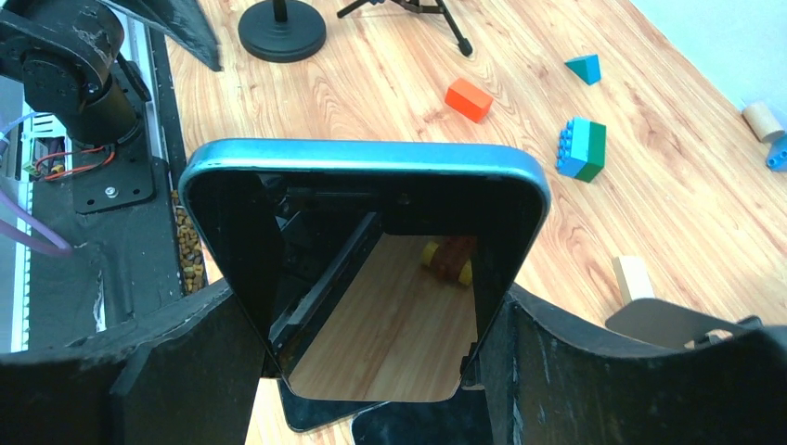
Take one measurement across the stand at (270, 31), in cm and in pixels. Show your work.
Real size ≈ 10.9 cm
Opposite edges: (238, 31), (326, 31)
Apparent size = 326 - 238 = 88 px
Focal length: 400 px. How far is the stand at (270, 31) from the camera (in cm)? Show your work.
Distance = focal length × real size / apparent size = 400 × 10.9 / 88 = 49.5 cm
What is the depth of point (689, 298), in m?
0.40
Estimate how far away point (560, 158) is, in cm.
46.1
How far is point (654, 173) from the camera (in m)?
0.47
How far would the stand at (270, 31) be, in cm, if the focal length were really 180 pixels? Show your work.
Distance = focal length × real size / apparent size = 180 × 10.9 / 88 = 22.3 cm
